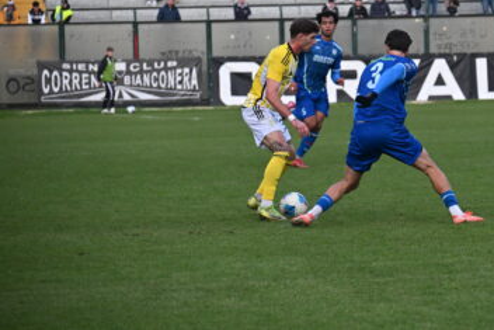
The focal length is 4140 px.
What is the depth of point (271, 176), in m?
32.74
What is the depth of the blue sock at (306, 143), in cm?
4380.0
